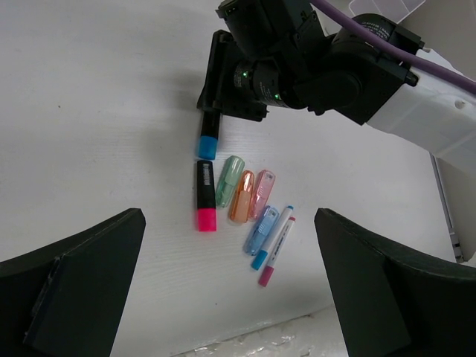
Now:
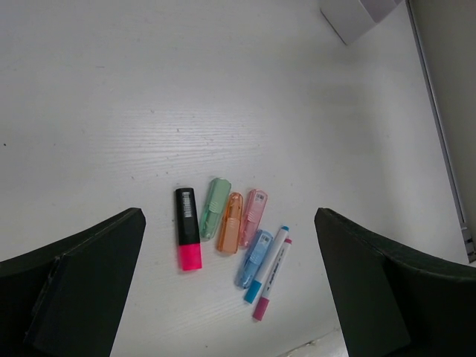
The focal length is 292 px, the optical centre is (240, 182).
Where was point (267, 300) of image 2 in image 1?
[272, 269]
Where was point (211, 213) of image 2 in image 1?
[227, 184]
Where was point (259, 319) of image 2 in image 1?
[264, 285]
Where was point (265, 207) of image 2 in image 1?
[273, 186]
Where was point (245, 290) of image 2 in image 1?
[253, 257]
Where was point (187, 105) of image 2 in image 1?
hidden
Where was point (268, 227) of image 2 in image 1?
[275, 204]
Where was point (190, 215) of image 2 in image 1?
[208, 183]
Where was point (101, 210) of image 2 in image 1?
[133, 171]
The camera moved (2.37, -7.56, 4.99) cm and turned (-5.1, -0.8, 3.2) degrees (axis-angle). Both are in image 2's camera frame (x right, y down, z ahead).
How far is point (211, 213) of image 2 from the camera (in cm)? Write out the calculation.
In image 1: (227, 184)
Lens distortion: small
With the camera's turn undone = (227, 184) rotated by (5.1, 0.8, -3.2) degrees = (230, 159)
Shift in y = 159 - 213 = -54 px
Pixels from centre = 159 - 182 = -23 px
Depth = (focal length · move down - pixels from centre · move ahead) / shift = (292 · (-7.56) - (-23) · 4.99) / (-54) = (-2207.52 - (-114.77)) / (-54) = -2092.75 / (-54) = 38.8 cm
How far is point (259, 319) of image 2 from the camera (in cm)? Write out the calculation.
In image 1: (264, 285)
Lens distortion: small
With the camera's turn undone = (264, 285) rotated by (5.1, 0.8, -3.2) degrees = (272, 255)
Shift in y = 255 - 319 = -64 px
Pixels from centre = 255 - 182 = 73 px
Depth = (focal length · move down - pixels from centre · move ahead) / shift = (292 · (-7.56) - 73 · 4.99) / (-64) = (-2207.52 - 364.27) / (-64) = -2571.79 / (-64) = 40.2 cm
